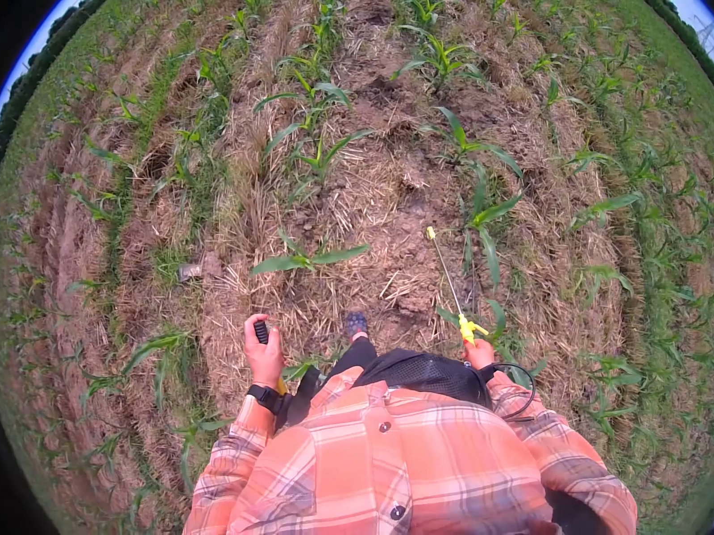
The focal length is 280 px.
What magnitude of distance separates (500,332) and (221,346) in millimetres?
1271

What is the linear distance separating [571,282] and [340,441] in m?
1.542

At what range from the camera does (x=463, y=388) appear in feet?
1.135

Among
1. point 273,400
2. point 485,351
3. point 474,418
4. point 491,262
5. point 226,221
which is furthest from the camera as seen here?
point 226,221

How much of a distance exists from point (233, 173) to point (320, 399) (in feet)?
4.264

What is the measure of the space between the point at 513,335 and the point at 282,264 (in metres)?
1.092

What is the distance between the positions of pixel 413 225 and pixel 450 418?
108.3 cm

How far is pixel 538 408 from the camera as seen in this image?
1.046 feet

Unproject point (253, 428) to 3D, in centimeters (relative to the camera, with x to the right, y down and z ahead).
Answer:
(-16.5, 24.4, 34.7)

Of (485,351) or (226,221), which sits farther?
(226,221)

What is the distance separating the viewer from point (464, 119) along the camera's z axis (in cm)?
140.2

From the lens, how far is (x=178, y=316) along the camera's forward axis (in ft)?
4.156

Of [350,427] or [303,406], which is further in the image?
[303,406]

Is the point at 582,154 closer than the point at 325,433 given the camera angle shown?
No

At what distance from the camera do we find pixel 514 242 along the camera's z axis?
1192 millimetres

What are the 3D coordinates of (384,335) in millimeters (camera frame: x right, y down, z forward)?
(121, 305, 1192)

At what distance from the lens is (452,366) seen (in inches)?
14.25

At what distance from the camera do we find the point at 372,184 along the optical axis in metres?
1.326

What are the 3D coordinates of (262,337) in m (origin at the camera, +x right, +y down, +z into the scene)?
(-0.168, 0.121, 0.453)

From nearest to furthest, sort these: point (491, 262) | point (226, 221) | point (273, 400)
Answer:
point (273, 400) → point (491, 262) → point (226, 221)

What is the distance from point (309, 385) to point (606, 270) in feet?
4.850

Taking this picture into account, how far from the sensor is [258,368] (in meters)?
0.416

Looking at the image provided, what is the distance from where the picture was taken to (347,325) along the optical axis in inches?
47.64
